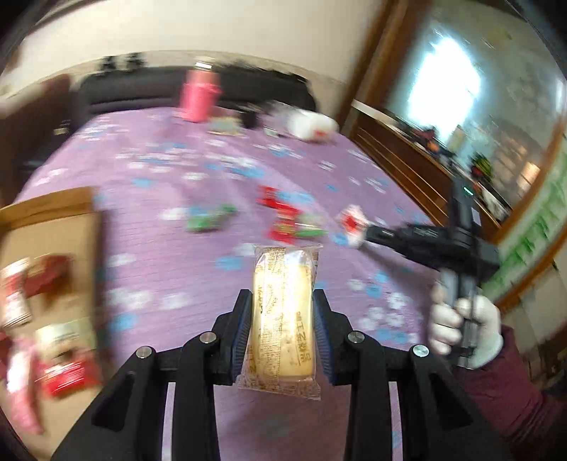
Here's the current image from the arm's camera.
- From this vantage point, how far off is pixel x=332, y=84? Report lengths in meters.
- Looks like 1.572 m.
- Please tell me the depth of the yellow wrapped cake bar as seen from the camera. Report lengths in meters. If something is missing from the image, reply 'unknown'.
- About 0.112 m.
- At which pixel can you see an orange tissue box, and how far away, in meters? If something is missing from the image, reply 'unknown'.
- unknown
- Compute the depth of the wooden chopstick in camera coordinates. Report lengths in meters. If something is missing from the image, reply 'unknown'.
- unknown
- From the camera, how far is the purple flowered tablecloth at x=160, y=198? Report lengths in meters. If something is missing from the image, reply 'unknown'.
- Looks like 0.267 m.
